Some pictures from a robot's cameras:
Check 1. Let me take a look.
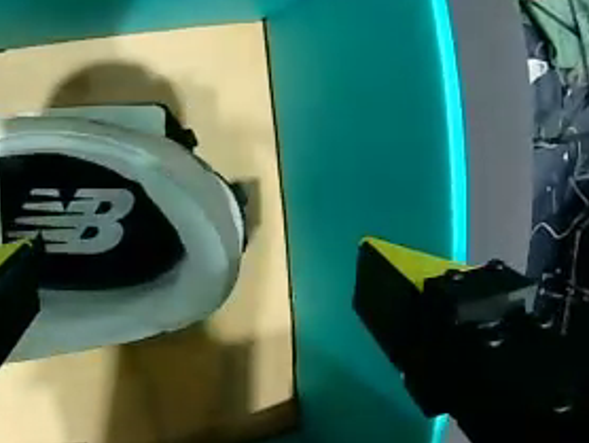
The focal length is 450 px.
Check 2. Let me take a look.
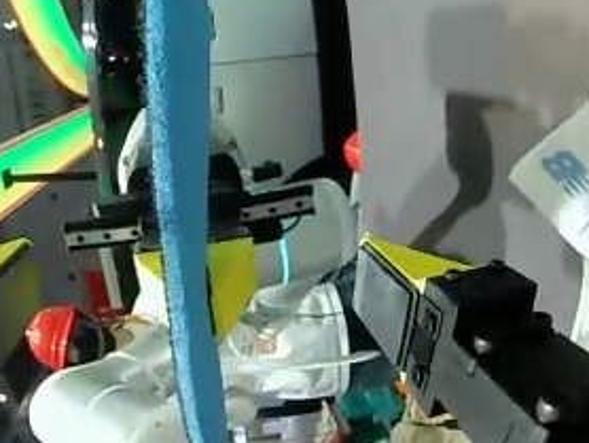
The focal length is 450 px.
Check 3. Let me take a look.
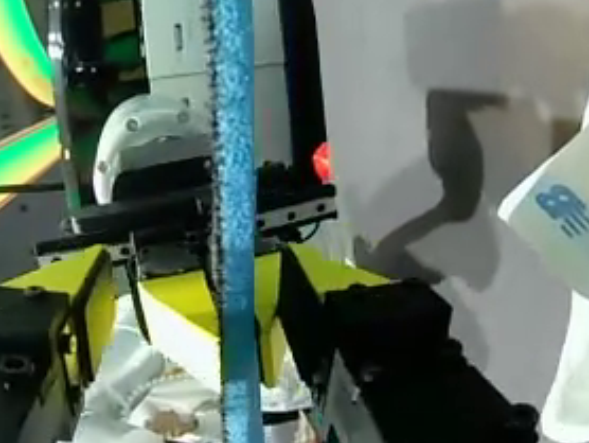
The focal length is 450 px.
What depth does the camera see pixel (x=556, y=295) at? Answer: 347 mm
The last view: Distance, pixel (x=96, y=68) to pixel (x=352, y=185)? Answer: 2187 mm
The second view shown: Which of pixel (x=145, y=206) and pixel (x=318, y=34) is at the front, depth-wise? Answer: Pixel (x=145, y=206)
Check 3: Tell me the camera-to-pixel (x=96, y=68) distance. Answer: 2409 mm
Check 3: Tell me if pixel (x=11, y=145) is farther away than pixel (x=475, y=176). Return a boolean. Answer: True
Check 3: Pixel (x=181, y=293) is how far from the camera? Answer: 128 mm
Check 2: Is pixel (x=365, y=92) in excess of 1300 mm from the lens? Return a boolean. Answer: False
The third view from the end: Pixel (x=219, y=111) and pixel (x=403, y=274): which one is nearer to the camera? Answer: Pixel (x=403, y=274)
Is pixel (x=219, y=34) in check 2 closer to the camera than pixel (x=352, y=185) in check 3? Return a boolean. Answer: False
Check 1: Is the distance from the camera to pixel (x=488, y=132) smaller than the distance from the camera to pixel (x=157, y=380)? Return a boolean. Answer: False
